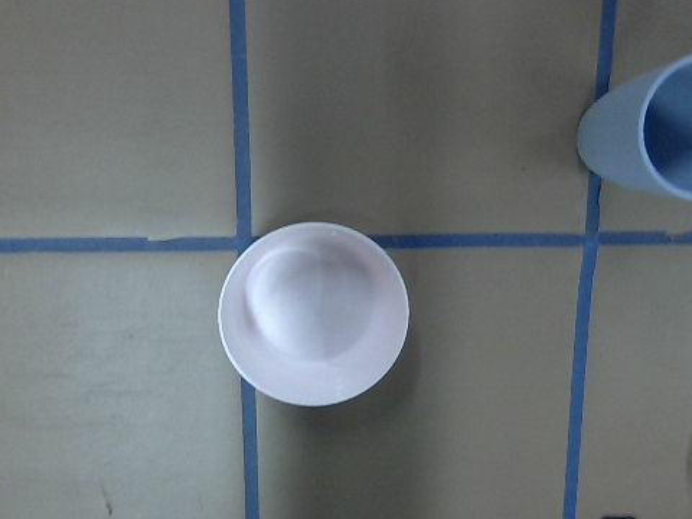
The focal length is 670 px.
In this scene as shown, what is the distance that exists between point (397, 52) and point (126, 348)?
267 mm

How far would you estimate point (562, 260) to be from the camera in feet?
1.540

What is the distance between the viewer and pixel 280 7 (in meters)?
0.428

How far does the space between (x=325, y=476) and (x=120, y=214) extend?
0.765 ft

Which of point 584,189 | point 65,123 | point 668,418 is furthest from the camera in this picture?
point 668,418

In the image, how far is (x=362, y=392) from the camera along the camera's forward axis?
47.2 cm

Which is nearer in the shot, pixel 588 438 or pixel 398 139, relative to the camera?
pixel 398 139

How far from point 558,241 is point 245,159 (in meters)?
0.221

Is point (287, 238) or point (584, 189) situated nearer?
point (287, 238)

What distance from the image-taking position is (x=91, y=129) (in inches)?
16.89

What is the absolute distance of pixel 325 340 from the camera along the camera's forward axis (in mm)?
461

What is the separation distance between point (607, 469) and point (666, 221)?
0.188 m

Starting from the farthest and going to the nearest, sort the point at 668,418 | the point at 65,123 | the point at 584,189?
the point at 668,418
the point at 584,189
the point at 65,123

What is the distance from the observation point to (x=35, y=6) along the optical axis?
415 mm

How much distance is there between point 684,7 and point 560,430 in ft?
0.988

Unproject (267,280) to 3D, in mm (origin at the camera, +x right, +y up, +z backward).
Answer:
(-53, -14, -450)

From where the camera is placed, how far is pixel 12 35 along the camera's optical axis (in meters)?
0.417

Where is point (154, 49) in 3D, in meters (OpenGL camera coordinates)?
(-0.120, 0.131, -0.425)

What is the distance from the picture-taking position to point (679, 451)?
50.0 centimetres

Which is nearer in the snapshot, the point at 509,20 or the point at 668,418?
the point at 509,20

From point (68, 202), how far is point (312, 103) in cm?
17.1

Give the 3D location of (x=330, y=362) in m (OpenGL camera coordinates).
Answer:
(-0.010, -0.071, -0.458)

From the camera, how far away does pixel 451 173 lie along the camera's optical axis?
1.488 feet
